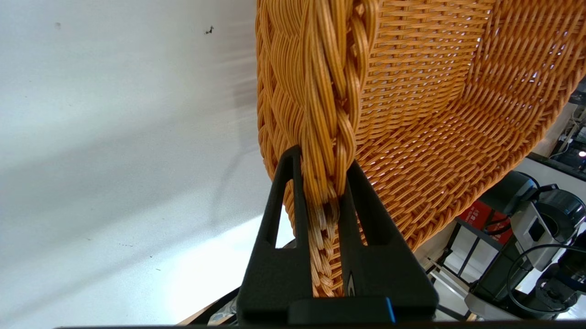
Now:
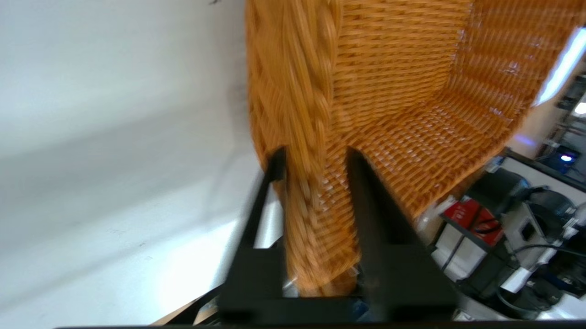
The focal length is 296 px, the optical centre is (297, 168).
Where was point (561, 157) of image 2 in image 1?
[578, 153]
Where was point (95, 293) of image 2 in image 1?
[106, 301]
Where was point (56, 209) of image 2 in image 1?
[65, 217]
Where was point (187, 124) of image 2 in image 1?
[190, 129]
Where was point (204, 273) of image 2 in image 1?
[213, 279]
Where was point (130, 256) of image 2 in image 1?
[139, 263]
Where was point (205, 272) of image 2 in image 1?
[215, 278]
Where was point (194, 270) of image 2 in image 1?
[204, 276]
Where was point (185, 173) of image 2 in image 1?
[189, 179]
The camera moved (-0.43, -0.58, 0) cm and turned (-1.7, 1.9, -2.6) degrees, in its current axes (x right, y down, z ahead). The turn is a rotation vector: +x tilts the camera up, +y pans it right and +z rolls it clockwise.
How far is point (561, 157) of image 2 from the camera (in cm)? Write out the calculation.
Same point in image 1: (578, 153)
Lens distortion: small
Without the rotation = (578, 153) rotated by (1.7, -1.9, 2.6) degrees = (561, 157)
Shift in x = 561 − 561 = 0 px, too small to triangulate
Depth by eye ≈ 335.6 cm
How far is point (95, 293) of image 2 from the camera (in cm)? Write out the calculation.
Same point in image 1: (106, 301)
Lens distortion: small
Without the rotation = (106, 301) rotated by (1.7, -1.9, 2.6) degrees = (89, 284)
Shift in y = 284 − 293 = -9 px, too small to triangulate
Depth by eye ≈ 20.4 cm
